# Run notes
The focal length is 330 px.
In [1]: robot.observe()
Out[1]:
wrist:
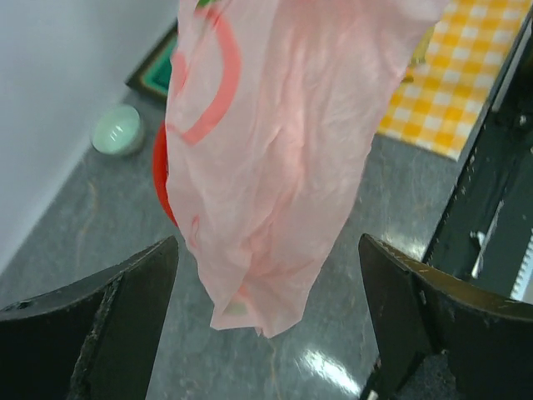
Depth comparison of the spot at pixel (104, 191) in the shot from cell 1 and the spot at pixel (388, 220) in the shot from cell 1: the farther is the spot at pixel (104, 191) in the shot from cell 1.
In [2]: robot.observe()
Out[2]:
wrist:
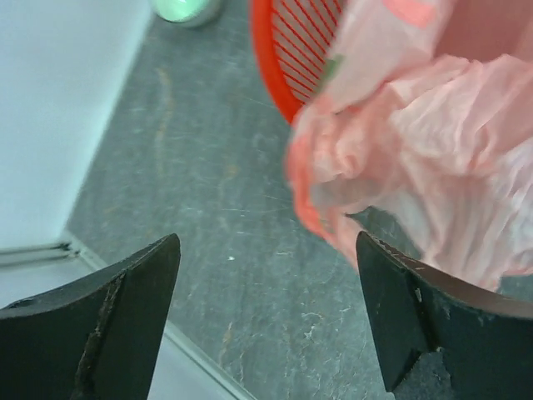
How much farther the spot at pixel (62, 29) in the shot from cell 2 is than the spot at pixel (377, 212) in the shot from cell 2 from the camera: 7.0 centimetres.
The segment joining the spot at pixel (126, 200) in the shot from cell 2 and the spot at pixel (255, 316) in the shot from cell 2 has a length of 29.5 centimetres.
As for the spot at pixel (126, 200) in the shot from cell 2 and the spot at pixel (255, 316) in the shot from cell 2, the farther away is the spot at pixel (126, 200) in the shot from cell 2.
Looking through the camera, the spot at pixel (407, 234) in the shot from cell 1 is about 51.4 centimetres away.
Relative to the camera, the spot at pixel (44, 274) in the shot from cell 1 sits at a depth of 64.1 centimetres.
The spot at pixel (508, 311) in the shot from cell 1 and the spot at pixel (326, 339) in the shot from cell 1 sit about 46.8 centimetres from each other.
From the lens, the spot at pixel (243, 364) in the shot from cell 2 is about 46.5 centimetres away.
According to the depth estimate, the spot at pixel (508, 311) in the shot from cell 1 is 6.5 centimetres from the camera.
